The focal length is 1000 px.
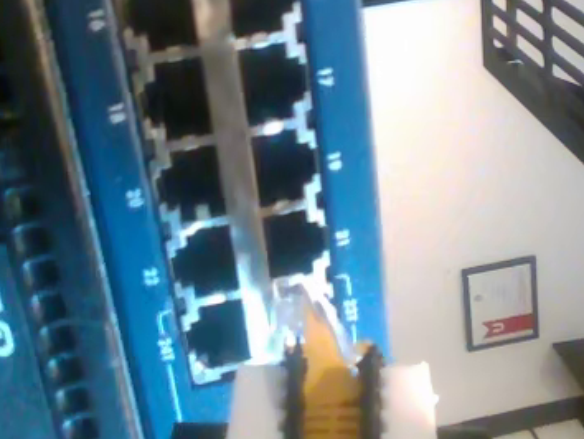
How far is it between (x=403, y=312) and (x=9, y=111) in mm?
5320

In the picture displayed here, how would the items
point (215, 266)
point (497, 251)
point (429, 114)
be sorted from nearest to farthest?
1. point (215, 266)
2. point (429, 114)
3. point (497, 251)

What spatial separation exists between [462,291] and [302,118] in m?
5.238

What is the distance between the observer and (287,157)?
0.511 ft

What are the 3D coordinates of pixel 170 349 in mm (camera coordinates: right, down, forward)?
(-20, 21, 167)

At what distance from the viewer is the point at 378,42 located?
414.7cm

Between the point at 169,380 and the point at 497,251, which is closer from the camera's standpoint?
the point at 169,380

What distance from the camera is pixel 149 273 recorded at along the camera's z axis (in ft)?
0.523

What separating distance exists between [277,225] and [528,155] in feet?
15.530

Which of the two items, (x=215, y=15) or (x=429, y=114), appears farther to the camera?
(x=429, y=114)

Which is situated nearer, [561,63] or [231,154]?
[231,154]

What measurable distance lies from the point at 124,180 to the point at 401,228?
4816 mm

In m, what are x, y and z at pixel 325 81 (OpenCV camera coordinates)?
(0.005, -0.021, 0.150)

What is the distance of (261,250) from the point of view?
162 millimetres

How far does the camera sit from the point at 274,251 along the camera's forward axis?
0.163 meters

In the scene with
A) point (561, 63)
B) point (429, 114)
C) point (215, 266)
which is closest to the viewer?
point (215, 266)

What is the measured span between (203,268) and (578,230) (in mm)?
5160

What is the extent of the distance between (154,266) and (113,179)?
17mm

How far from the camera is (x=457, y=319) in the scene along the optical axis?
543.0 cm

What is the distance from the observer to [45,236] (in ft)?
0.466

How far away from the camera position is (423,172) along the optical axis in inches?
186.00

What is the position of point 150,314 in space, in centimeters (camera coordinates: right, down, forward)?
(-2.2, 1.5, 16.3)

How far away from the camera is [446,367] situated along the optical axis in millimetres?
5576
